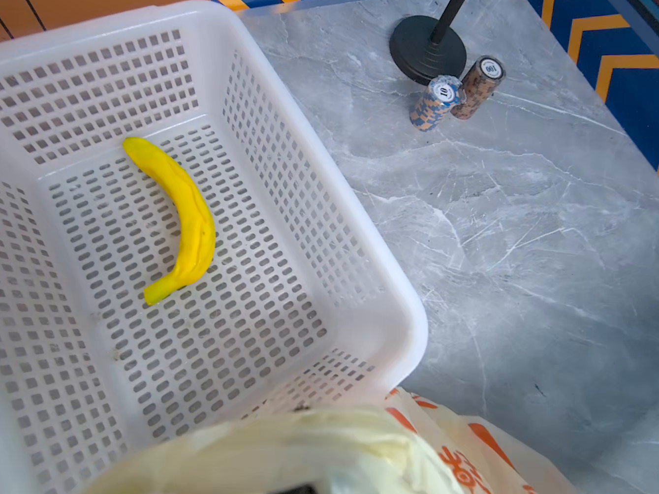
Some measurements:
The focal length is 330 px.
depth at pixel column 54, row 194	0.304 m
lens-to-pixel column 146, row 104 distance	0.319 m
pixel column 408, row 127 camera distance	0.440 m
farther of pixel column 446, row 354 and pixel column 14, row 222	pixel column 446, row 354
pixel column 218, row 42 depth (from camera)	0.296 m
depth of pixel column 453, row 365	0.355 m
